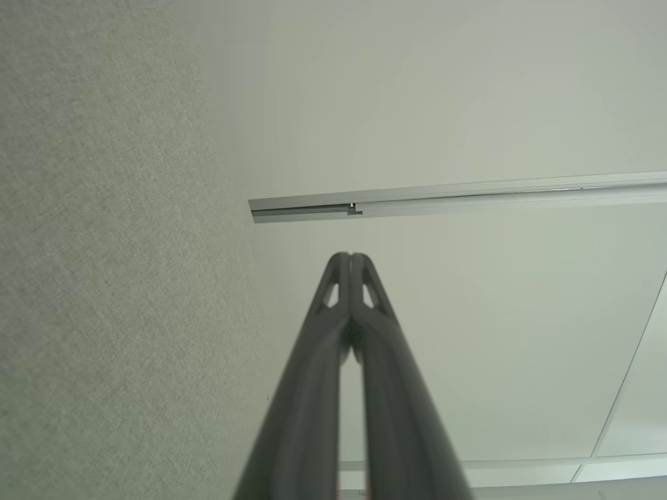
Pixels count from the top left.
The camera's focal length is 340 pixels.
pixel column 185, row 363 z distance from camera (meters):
0.27
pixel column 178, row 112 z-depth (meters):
0.29
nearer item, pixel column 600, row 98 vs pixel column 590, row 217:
pixel column 600, row 98
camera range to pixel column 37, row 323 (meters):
0.17
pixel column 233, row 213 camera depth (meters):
0.39
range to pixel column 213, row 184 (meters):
0.35
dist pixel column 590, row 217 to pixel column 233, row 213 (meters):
0.77
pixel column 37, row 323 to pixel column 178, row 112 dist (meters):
0.20
